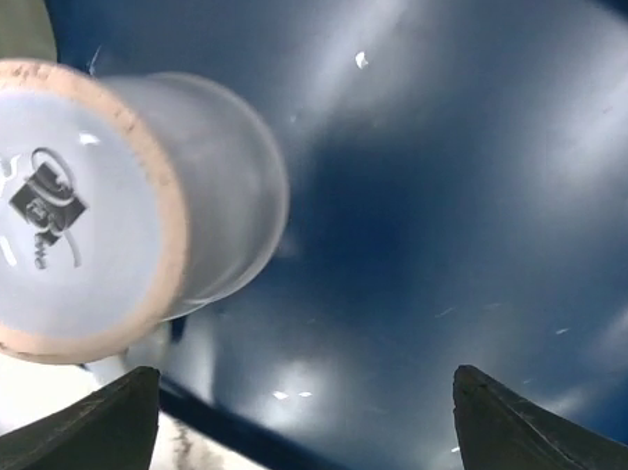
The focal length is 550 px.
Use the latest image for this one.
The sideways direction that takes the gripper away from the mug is right.
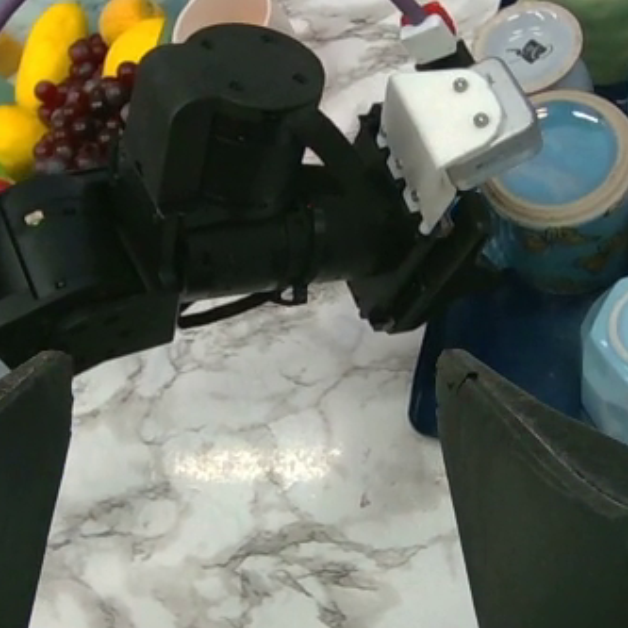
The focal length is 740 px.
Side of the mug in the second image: right.
